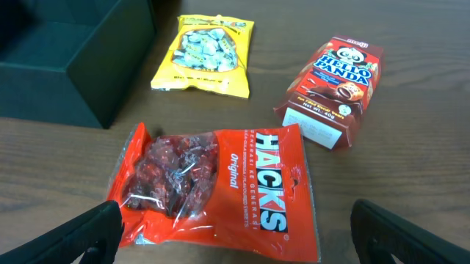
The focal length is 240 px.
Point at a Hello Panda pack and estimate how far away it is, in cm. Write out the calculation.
Position in the image: (333, 85)
Edge pixels: (298, 73), (368, 104)
Size in pixels = sqrt((368 - 298)^2 + (104 - 73)^2) = 77 px
True size ≈ 7.5 cm
Depth = focal length * true size / size in pixels = 240 * 7.5 / 77 = 23.4 cm
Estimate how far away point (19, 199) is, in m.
0.202
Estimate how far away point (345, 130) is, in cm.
20.9
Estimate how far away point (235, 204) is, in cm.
17.2
